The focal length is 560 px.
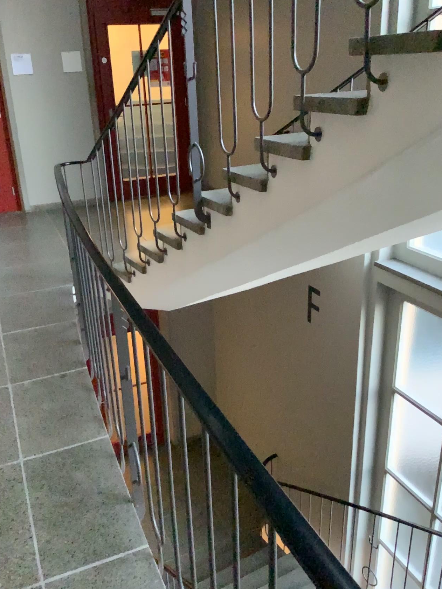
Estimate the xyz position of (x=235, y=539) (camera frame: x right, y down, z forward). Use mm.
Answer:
(28, 479, 1100)

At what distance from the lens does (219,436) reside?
107 cm

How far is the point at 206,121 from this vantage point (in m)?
2.47

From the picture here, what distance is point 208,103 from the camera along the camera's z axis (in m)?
2.41

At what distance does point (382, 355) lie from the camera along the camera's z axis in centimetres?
489

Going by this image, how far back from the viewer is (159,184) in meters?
3.15

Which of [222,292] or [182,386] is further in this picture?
[222,292]

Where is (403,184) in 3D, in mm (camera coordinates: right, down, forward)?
(570, -344, 1757)

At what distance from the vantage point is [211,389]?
489 cm

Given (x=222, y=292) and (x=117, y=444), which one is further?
(x=222, y=292)

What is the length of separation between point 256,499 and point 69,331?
2749 mm

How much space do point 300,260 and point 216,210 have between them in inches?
19.4

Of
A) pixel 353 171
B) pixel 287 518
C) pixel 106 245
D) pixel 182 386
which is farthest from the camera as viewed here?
pixel 106 245

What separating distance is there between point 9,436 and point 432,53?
2.25 meters

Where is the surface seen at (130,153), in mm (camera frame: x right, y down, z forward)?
(-534, -830, 3257)

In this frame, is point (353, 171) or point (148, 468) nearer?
point (353, 171)

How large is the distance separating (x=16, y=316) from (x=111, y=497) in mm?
1989

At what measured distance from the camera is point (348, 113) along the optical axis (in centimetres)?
172

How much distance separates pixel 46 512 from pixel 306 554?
1.59m

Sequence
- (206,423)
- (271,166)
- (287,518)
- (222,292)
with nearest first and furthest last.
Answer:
(287,518)
(206,423)
(271,166)
(222,292)

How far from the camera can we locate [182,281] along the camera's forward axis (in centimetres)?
344

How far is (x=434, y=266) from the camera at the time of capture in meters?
4.19

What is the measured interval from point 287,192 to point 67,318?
2.06 m
